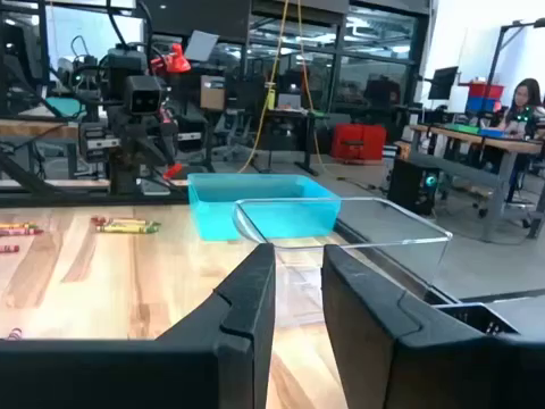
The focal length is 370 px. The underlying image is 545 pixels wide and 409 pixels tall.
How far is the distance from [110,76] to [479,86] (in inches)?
170.52

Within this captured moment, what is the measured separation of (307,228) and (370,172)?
4545mm

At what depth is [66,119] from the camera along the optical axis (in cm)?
171.8

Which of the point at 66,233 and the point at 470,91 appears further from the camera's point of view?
the point at 470,91

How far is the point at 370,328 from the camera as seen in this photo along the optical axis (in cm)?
7.1

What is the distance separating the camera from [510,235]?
3.277 metres

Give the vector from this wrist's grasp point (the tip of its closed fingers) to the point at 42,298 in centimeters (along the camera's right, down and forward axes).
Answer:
(-26.5, 8.6, 29.8)

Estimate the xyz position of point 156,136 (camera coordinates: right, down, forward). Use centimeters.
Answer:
(-17.4, -10.1, 55.1)

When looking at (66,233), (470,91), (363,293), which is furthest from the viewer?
(470,91)

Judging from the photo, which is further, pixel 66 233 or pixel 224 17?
pixel 224 17

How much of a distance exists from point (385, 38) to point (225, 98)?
2668 millimetres

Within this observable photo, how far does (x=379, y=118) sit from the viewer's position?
5600 mm

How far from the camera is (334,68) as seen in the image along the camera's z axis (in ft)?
17.108

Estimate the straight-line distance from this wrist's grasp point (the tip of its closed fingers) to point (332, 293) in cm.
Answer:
1.7

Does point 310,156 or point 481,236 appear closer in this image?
point 481,236

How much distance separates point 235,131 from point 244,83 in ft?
1.895

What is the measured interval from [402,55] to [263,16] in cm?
216.5

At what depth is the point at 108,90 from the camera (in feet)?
1.864

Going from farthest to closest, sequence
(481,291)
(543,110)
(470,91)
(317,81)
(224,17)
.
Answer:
(317,81), (224,17), (470,91), (543,110), (481,291)

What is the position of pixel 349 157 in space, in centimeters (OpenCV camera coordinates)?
(114.4, -70.5, 554.4)

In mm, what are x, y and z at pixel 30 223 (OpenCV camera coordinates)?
(-386, 30, 583)

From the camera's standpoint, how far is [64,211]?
65.2 cm

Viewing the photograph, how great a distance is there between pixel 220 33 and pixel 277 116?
1304 mm

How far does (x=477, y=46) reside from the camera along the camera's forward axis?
466.2cm

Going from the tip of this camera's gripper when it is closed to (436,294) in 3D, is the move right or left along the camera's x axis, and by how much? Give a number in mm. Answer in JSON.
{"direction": "right", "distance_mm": 195}

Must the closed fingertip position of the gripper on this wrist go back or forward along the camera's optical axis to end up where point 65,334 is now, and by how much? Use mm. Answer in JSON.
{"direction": "forward", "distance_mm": 246}

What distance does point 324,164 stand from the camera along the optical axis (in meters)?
5.179
